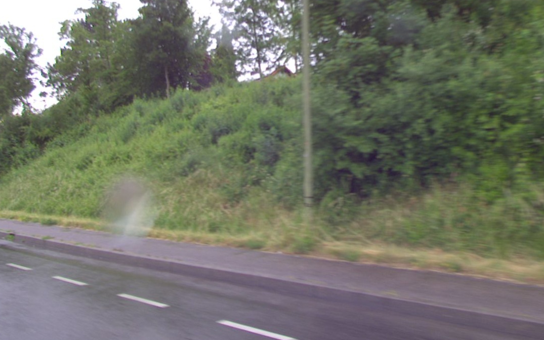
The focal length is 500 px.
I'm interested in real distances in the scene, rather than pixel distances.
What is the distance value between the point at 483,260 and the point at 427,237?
3.57 ft

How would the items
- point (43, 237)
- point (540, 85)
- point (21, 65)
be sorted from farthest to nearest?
point (21, 65), point (43, 237), point (540, 85)

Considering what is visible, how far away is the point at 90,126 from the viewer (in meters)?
30.4

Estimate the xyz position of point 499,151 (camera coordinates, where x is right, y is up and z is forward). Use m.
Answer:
(4.05, 0.32, 9.00)

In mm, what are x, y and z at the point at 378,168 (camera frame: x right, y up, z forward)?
(2177, 32, 10337)

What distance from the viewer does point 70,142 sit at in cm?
2985

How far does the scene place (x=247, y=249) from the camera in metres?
9.47

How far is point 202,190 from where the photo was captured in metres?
14.5

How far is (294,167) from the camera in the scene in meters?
12.4

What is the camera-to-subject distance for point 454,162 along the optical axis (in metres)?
9.53

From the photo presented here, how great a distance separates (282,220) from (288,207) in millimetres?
478

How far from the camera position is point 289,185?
39.1 ft

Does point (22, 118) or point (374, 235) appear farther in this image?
point (22, 118)

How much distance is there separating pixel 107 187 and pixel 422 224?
477 inches

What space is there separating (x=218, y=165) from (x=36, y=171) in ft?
45.5

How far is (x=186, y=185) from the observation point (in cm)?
1501

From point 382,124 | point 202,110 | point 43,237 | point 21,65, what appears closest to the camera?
point 382,124

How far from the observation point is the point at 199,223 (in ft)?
41.0

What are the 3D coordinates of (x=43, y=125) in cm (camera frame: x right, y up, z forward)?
(-1425, 268, 3148)

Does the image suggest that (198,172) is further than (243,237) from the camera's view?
Yes

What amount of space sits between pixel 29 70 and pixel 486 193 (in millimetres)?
30739

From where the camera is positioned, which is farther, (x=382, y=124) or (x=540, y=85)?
(x=382, y=124)

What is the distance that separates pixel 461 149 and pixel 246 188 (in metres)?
6.39
